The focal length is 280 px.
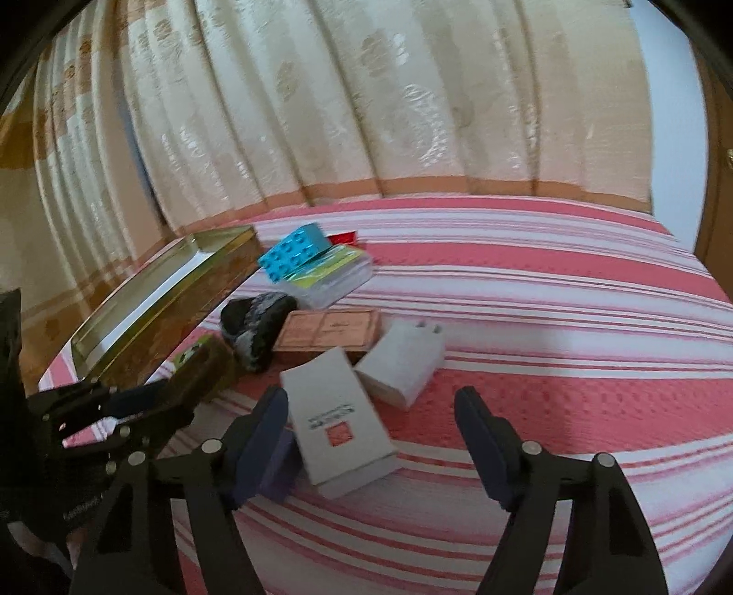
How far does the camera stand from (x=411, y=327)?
17.6cm

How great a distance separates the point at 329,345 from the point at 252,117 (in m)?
0.472

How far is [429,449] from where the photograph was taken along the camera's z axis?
132 millimetres

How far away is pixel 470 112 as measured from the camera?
331mm

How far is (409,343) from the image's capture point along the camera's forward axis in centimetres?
16.6

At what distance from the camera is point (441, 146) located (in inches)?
14.97

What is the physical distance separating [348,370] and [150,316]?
21.2 cm

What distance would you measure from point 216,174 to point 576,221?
0.691 m

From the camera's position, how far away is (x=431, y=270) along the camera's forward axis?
257 mm

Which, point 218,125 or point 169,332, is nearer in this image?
point 169,332

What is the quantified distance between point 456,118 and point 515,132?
94 mm

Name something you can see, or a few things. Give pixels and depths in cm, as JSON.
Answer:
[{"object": "white box", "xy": [341, 421], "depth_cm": 12.6}, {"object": "brown flat box", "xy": [330, 332], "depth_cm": 19.2}]

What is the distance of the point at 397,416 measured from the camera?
5.96 inches

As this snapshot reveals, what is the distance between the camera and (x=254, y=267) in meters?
0.333

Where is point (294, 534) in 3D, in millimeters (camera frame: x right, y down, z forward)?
(-37, 108, 104)

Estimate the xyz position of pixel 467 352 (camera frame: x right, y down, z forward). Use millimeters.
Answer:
(64, 24, 176)

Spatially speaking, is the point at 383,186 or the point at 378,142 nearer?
the point at 378,142

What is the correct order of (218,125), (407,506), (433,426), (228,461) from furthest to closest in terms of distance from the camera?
(218,125) → (433,426) → (407,506) → (228,461)
